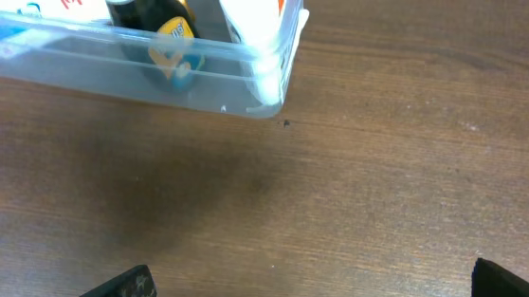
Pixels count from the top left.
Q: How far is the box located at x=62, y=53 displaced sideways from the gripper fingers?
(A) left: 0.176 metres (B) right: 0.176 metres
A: A
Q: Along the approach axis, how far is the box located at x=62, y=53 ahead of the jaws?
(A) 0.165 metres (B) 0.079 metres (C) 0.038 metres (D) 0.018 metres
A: A
